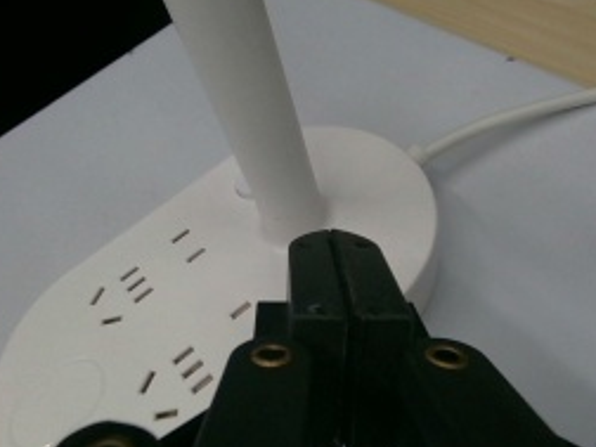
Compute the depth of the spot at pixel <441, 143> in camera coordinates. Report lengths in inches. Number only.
8.9
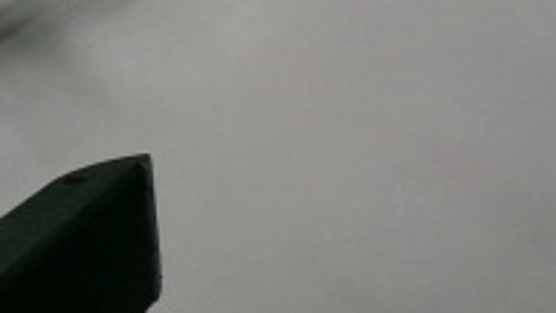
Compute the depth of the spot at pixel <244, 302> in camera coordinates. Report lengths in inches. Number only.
8.7
